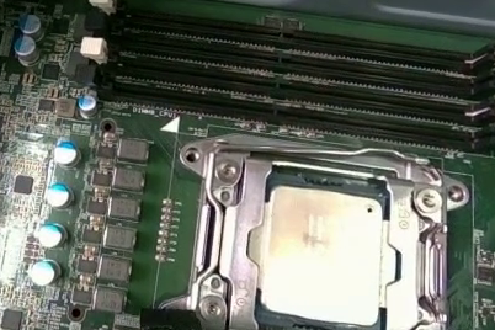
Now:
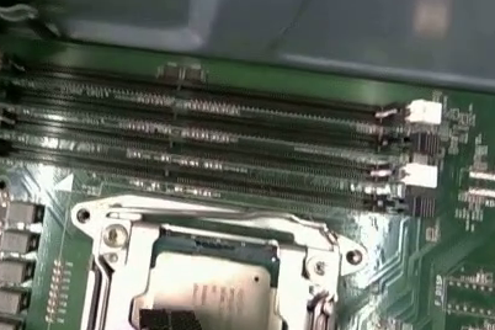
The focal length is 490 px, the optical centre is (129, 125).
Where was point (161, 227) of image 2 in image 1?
[273, 163]
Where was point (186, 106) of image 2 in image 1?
[288, 52]
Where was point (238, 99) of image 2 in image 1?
[337, 46]
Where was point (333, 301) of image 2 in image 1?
[442, 232]
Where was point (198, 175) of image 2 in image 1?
[303, 116]
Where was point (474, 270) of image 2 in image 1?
out of view
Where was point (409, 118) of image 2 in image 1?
out of view
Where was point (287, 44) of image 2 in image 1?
out of view
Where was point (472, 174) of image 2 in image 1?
out of view
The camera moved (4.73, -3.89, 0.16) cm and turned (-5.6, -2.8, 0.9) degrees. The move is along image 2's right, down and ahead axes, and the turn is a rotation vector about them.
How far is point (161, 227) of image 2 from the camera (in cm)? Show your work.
In image 1: (273, 163)
Lens distortion: small
With the camera's turn undone = (273, 163) rotated by (5.6, 2.8, -0.9) degrees = (299, 113)
Disparity in x = 299 - 161 = 138 px
Pixels from centre = 299 - 129 = 170 px
Depth = (focal length * move right - pixels from centre * move ahead) / disparity = (490 * 4.73 - 170 * 0.16) / 138 = (2317.7 - 27.2) / 138 = 2290.5 / 138 = 16.6 cm
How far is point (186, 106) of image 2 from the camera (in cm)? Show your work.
In image 1: (288, 52)
Lens distortion: small
With the camera's turn undone = (288, 52) rotated by (5.6, 2.8, -0.9) degrees = (317, -2)
Disparity in x = 317 - 186 = 131 px
Pixels from centre = 317 - 129 = 188 px
Depth = (focal length * move right - pixels from centre * move ahead) / disparity = (490 * 4.73 - 188 * 0.16) / 131 = (2317.7 - 30.08) / 131 = 2287.62 / 131 = 17.5 cm
